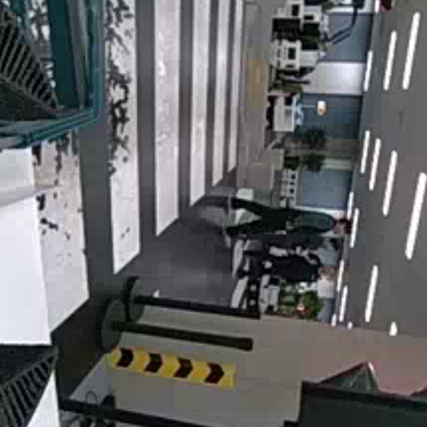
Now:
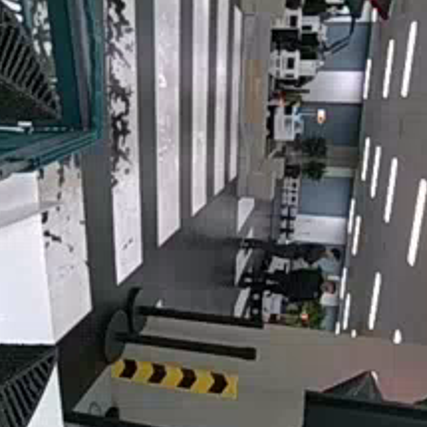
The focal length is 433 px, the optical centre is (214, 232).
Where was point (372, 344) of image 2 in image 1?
[368, 336]
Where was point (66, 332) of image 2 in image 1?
[63, 321]
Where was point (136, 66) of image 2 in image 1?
[135, 53]
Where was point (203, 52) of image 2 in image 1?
[204, 40]
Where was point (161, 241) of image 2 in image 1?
[159, 231]
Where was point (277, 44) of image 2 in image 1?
[278, 34]
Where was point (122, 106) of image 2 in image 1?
[121, 93]
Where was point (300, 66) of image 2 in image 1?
[301, 56]
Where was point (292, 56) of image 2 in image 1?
[293, 46]
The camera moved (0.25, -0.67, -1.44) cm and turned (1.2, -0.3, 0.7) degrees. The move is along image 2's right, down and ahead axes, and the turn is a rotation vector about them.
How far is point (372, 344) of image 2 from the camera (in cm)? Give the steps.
In image 1: (368, 336)
Lens distortion: small
Corrected for the turn = (368, 336) rotated by (-1.2, 0.3, -0.7) degrees = (373, 344)
Shift in x = 373 - 372 = 1 px, too small to triangulate
Depth ~ 300.3 cm
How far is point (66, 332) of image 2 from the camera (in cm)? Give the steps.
In image 1: (63, 321)
Lens distortion: small
Corrected for the turn = (63, 321) rotated by (-1.2, 0.3, -0.7) degrees = (66, 332)
Shift in x = 66 - 66 = 0 px, too small to triangulate
Depth ~ 211.5 cm
